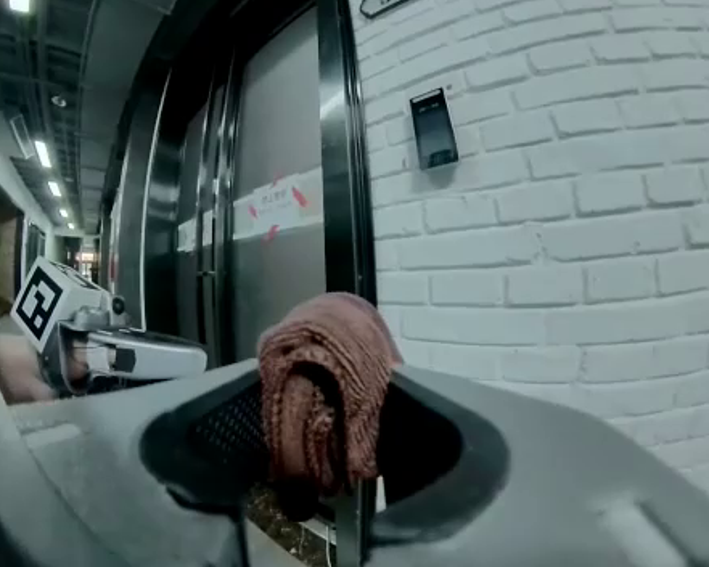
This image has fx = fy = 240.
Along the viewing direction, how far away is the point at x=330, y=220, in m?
0.495 m
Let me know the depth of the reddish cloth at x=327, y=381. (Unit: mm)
76 mm
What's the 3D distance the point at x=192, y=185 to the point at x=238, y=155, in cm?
66.4 cm
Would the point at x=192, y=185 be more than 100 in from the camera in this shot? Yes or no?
no
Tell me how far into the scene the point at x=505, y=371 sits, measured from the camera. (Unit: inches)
15.1 in
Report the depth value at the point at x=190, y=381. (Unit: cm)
7.0 cm
